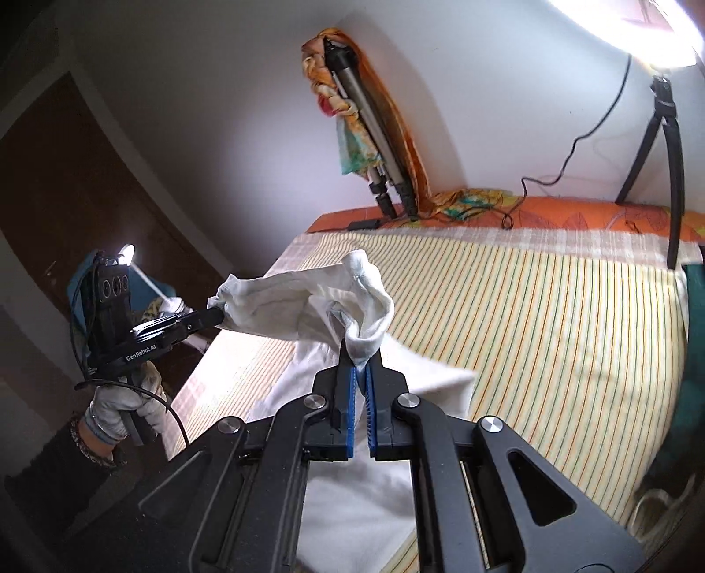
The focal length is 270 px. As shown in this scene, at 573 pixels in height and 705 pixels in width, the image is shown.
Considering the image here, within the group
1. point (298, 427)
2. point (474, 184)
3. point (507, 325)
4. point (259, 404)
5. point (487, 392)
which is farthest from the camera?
point (474, 184)

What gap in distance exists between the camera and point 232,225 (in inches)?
43.84

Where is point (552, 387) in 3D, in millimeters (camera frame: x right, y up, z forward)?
(167, -92, 168)

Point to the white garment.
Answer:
(309, 304)

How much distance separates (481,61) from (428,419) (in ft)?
1.188

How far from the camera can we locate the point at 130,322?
0.738 ft

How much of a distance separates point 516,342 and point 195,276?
5.774 feet

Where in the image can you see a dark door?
(66,185)

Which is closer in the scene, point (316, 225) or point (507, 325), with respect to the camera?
point (507, 325)

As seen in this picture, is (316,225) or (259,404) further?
(316,225)

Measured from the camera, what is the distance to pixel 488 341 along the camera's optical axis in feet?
0.764

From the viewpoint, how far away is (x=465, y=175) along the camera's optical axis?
1.245 feet

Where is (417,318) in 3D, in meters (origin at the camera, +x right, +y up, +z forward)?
(0.072, -0.045, 0.298)

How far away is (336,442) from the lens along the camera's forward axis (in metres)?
0.067

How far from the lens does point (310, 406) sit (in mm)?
77

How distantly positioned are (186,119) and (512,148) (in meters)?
0.904

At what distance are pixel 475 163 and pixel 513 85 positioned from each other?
14.4cm

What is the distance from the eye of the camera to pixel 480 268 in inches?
11.73

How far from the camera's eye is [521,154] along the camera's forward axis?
290 millimetres
